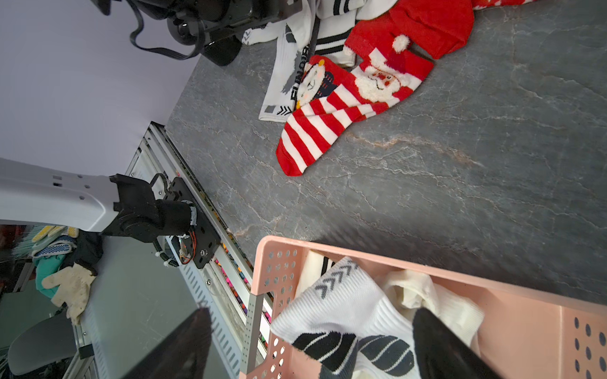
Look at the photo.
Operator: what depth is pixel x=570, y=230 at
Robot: 204 millimeters
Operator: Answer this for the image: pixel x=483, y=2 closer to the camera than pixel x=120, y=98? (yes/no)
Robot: Yes
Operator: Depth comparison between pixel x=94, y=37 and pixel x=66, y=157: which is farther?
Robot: Pixel x=66, y=157
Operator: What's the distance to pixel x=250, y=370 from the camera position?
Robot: 265 millimeters
